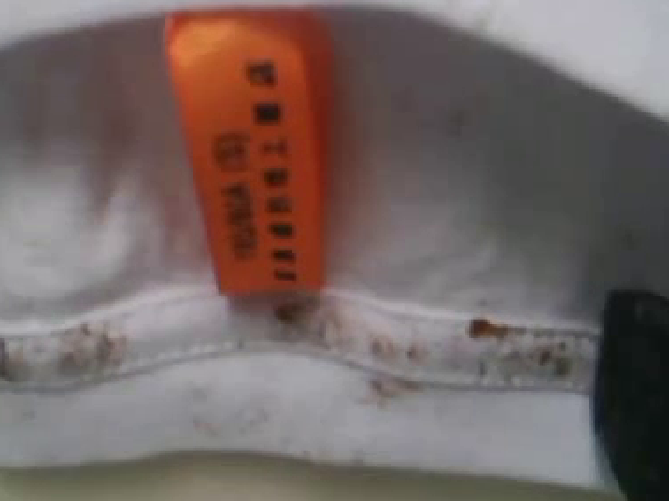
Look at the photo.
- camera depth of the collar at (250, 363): 0.115 meters
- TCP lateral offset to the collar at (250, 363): 0.001 meters to the left
